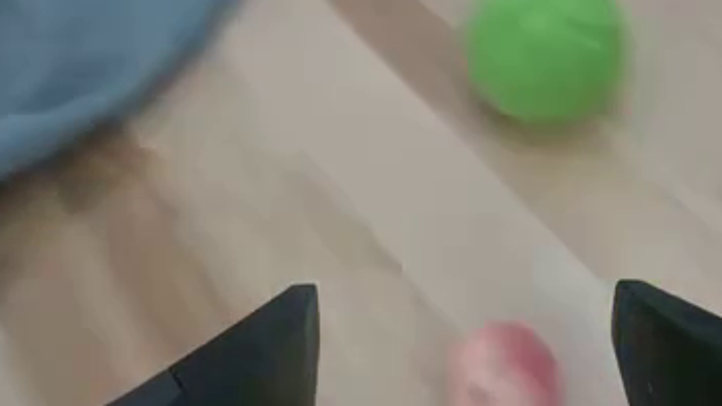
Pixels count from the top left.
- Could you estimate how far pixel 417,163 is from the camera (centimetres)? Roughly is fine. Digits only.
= 23
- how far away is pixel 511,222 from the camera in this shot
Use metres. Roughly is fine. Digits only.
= 0.21
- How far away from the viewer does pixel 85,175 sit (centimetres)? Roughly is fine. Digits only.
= 27
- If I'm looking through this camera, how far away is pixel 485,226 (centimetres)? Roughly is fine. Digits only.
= 21
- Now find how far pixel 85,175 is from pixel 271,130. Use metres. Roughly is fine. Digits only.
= 0.08
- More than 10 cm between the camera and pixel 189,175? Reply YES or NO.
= YES
